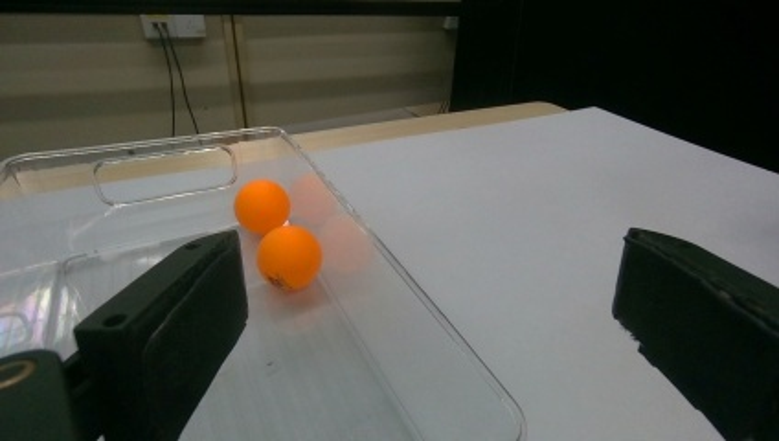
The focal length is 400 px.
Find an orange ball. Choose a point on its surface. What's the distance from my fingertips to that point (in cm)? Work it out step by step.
Where the fingertips would meet: pixel (423, 247), depth ≈ 11.4 cm
Orange ball: pixel (261, 206), depth ≈ 28.4 cm
Ahead = object depth - fingertip depth = 28.4 - 11.4 = 17.0 cm
Right of the fingertips ≈ -10.1 cm
Down from the fingertips ≈ -1.7 cm
Total distance = √(ahead² + right² + down²) = √(17.0² + (-10.1)² + (-1.7)²) = 19.8 cm
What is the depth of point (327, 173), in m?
0.40
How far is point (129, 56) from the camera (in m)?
1.19
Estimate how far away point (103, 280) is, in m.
0.26
